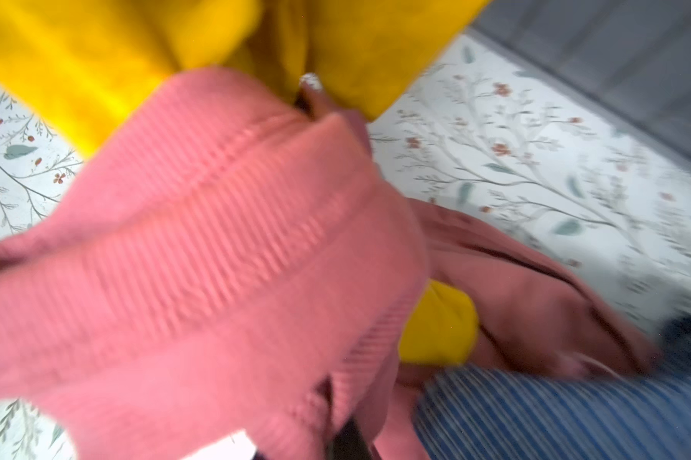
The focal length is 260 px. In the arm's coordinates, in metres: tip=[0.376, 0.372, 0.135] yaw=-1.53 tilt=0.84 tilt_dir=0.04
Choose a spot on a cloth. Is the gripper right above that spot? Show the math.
Cloth: at (620, 419)
Spot straight below the gripper: (312, 350)
Offset right in the picture ≈ 0.134 m
Offset up in the picture ≈ -0.020 m
Picture right, in the arm's axes = (cos(yaw), sin(yaw)) = (cos(-1.53), sin(-1.53)) = (0.041, -0.999)
Picture up, in the arm's axes = (-sin(yaw), cos(yaw)) = (0.999, 0.041)
Move = offset right * picture right + offset up * picture up = 0.134 * (0.041, -0.999) + (-0.020) * (0.999, 0.041) = (-0.014, -0.135) m
Target = tip + move = (0.376, 0.372) + (-0.014, -0.135) = (0.362, 0.237) m
Distance to move = sqrt((-0.014)^2 + (-0.135)^2) = 0.136 m
Lined up (within 0.02 m)? 0.136 >= 0.02, so no
